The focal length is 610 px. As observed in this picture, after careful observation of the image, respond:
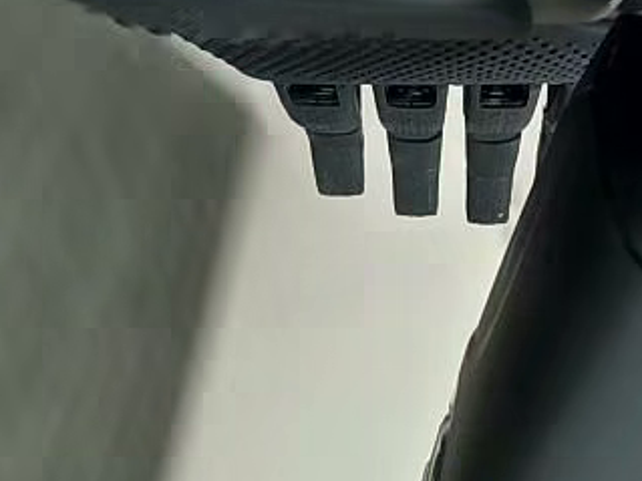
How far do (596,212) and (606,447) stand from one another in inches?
0.99

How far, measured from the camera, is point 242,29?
66 millimetres

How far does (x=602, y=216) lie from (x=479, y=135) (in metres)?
0.104

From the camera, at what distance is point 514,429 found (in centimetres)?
6.6

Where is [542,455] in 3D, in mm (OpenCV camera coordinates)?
(24, 23, 64)

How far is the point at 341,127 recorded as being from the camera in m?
0.159

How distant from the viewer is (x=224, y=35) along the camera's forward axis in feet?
0.230

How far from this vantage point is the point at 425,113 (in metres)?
0.149

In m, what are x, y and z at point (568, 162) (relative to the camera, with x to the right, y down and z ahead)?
(0.024, -0.007, 0.055)

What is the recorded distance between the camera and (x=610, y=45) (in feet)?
0.182

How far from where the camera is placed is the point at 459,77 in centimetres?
11.2

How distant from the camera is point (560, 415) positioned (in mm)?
60

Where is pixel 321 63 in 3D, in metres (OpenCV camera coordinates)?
(0.000, -0.033, 0.115)

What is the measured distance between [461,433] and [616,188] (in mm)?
40

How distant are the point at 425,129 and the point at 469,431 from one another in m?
0.099

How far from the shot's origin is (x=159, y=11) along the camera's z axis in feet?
0.209
